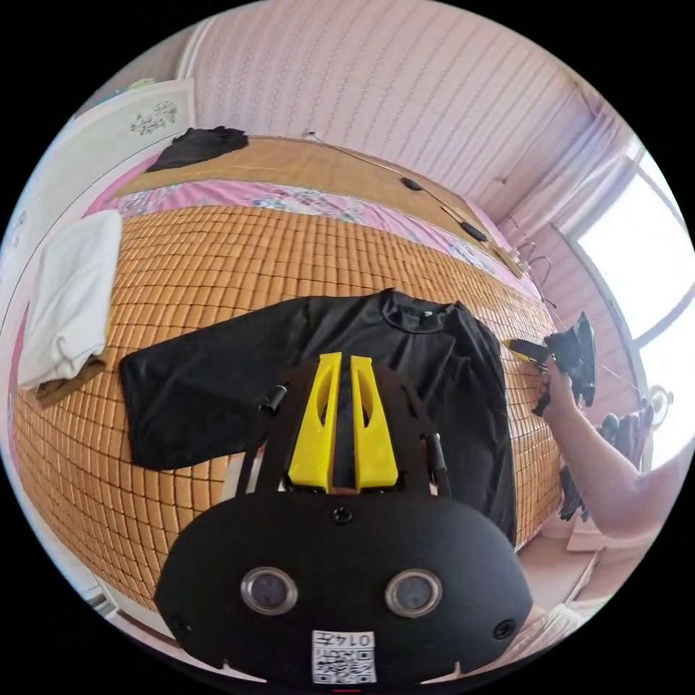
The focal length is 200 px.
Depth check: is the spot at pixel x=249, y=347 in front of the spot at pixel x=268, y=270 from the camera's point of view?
yes
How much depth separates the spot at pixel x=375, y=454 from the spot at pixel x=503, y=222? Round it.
around 140 cm
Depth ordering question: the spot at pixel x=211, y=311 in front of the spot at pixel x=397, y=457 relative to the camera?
no
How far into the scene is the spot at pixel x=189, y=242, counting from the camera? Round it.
around 34 cm
